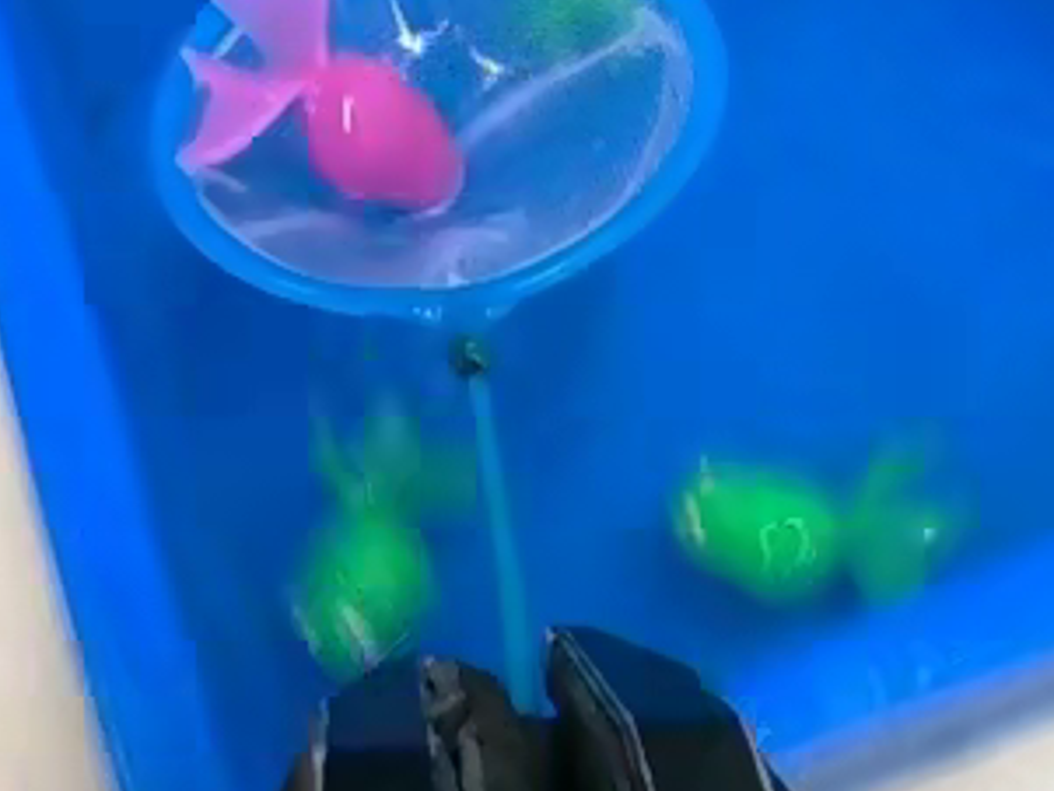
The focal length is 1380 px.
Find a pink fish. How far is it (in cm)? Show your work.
Location: (376, 138)
Endpoints: (179, 161), (352, 54)
Apparent size = sqrt((352 - 179)**2 + (161 - 54)**2) = 203 px
Physical size ~ 2.7 cm
Depth = focal length * physical size / apparent size = 1380 * 2.7 / 203 = 18.4 cm
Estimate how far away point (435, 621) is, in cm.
19.5
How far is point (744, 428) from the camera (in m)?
0.203
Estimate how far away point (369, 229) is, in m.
0.180
